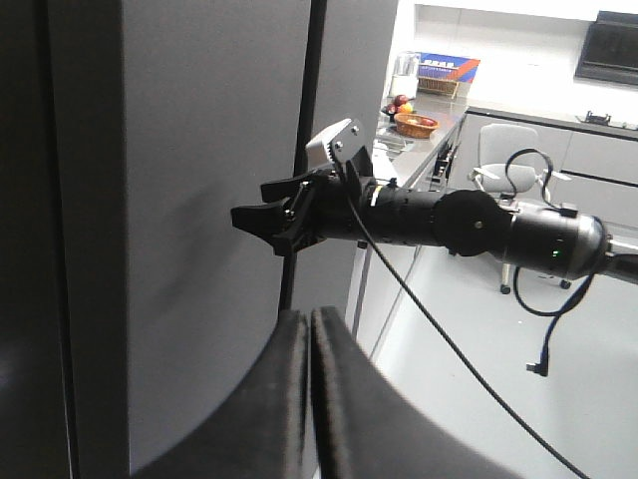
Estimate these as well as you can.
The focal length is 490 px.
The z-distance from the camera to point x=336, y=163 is 45.8 cm.
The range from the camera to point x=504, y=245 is 41.3 cm.
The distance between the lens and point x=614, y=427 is 207.1 cm.
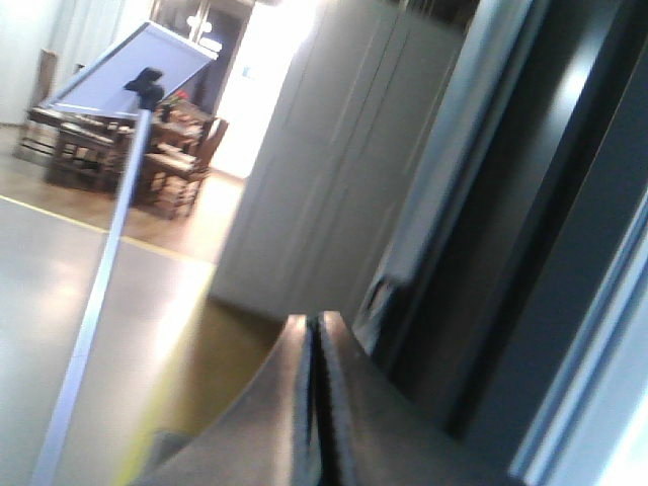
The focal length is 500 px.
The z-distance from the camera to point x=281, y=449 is 6.6 cm.
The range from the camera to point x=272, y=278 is 310.4 cm.
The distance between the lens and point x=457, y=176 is 110.0 cm.
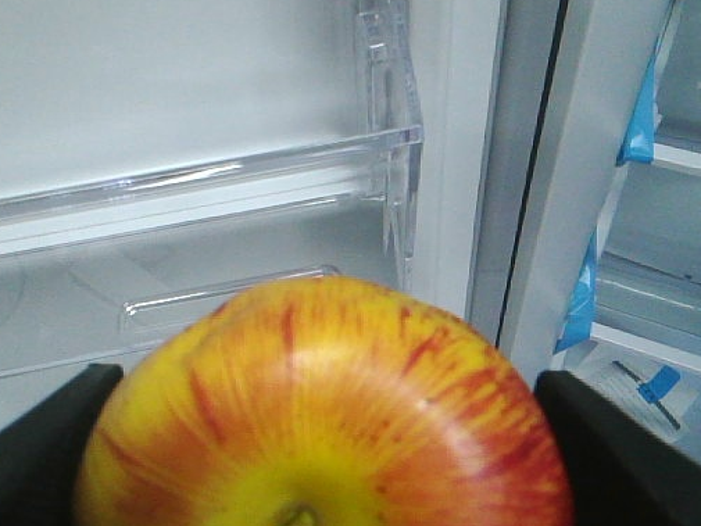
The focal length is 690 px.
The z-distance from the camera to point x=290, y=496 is 8.4 cm.
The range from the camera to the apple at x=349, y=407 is 8.7 cm.
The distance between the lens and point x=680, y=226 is 91.5 cm.
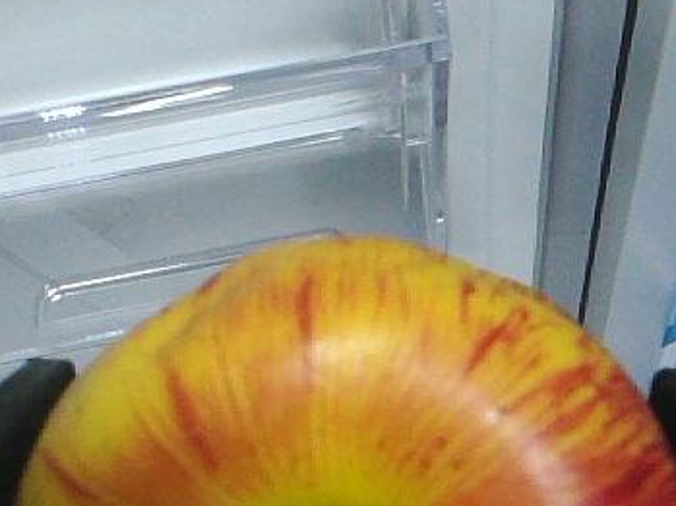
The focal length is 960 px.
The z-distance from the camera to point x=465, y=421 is 10.4 cm.
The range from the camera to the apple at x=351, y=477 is 8.6 cm.
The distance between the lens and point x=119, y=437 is 9.6 cm.
